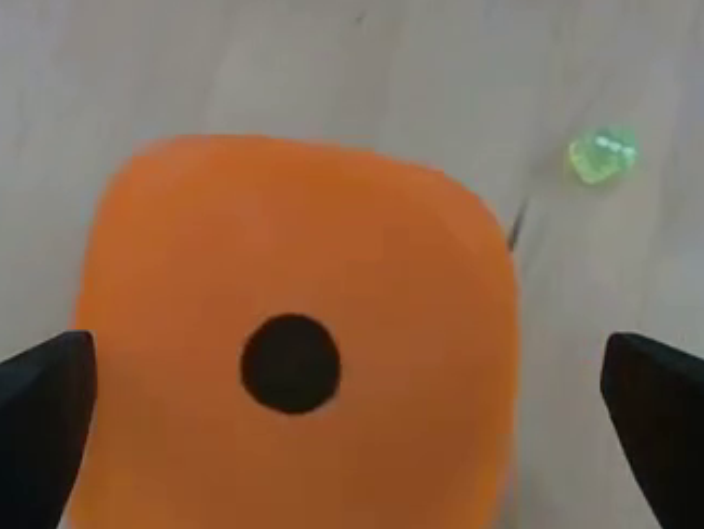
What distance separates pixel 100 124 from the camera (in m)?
0.196

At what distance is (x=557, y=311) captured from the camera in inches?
8.65

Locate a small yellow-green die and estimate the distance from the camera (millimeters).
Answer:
(603, 155), 228 millimeters

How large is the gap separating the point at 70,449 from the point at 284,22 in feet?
0.508

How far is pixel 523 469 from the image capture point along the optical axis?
212 millimetres

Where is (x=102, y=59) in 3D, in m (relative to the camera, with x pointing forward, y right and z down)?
(0.198, -0.074, -0.060)

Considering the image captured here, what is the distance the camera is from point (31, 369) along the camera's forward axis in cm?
8.6

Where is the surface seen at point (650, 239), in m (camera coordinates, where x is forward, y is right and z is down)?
(0.229, 0.092, -0.008)

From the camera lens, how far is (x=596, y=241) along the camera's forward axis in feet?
0.739

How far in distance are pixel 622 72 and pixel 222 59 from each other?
0.424 feet

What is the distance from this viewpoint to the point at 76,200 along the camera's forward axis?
192 mm

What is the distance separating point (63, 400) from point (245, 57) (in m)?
0.141

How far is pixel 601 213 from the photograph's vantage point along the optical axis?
22.7 centimetres

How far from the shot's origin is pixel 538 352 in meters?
0.217

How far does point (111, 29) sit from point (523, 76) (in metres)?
0.128

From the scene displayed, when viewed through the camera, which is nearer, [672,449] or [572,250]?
[672,449]
